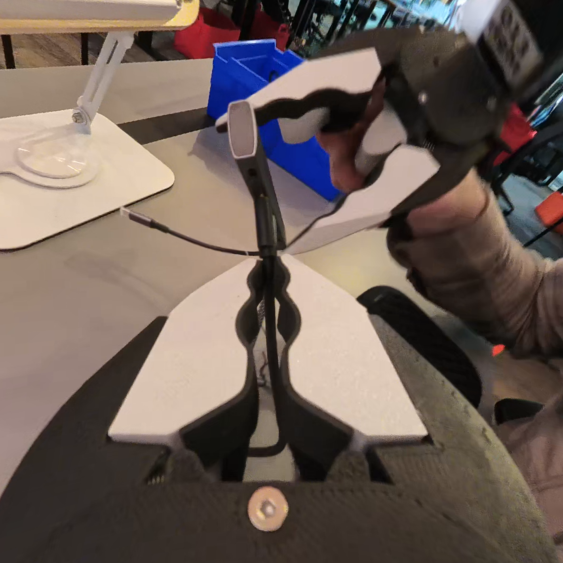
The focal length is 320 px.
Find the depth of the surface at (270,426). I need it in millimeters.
274 millimeters
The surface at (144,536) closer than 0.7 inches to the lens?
No
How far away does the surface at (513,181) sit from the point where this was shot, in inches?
169 inches
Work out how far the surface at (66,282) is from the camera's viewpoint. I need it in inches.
11 inches
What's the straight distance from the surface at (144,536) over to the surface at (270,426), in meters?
0.25 meters
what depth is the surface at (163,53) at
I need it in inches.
92 inches
